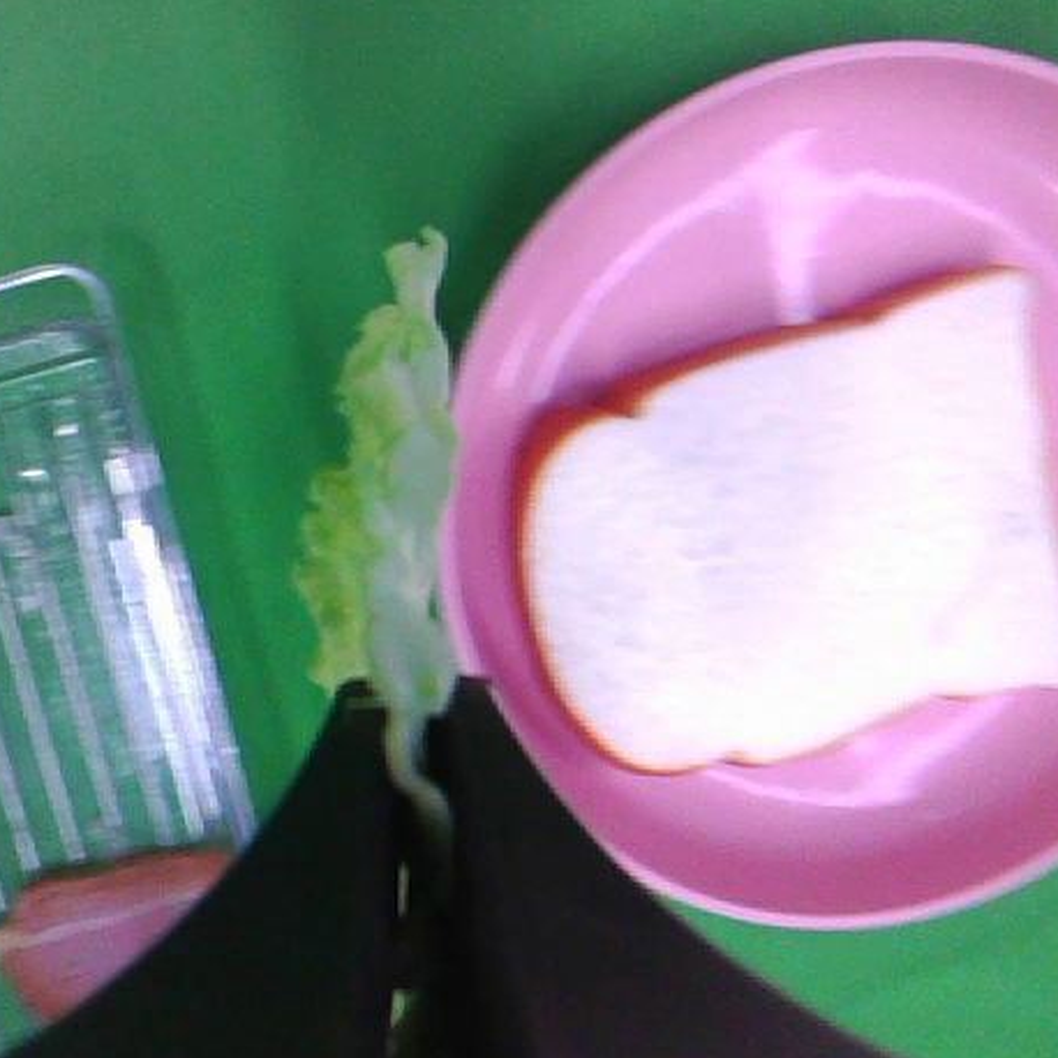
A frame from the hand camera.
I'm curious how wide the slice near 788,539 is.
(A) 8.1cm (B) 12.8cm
(B)

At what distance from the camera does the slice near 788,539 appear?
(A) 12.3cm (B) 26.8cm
(B)

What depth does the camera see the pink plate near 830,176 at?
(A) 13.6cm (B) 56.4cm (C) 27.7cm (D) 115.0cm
(C)

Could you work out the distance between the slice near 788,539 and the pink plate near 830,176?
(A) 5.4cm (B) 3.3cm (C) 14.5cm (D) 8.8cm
(D)

